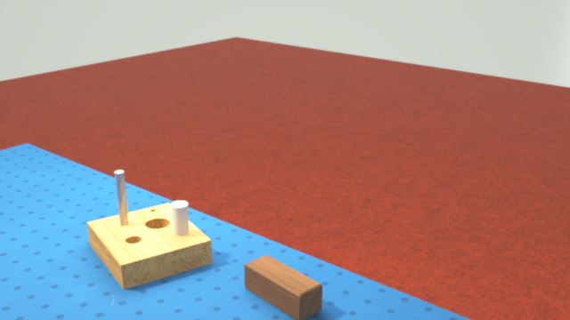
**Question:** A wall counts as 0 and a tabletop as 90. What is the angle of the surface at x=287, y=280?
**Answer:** ~90 deg

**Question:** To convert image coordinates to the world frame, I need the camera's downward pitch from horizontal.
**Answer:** ~20 deg

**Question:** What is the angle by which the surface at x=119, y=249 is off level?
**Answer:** ~0 deg

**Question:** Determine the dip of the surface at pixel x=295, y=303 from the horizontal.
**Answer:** ~90 deg

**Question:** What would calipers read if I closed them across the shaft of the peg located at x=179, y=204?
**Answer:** ~1.8 cm

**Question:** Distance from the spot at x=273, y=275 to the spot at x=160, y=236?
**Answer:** ~15.0 cm

